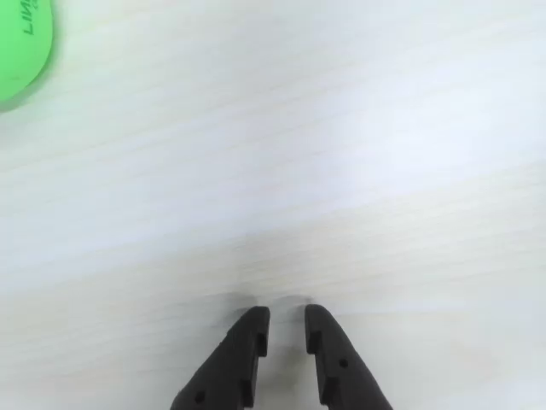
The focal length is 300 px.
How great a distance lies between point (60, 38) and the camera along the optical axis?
0.14 m
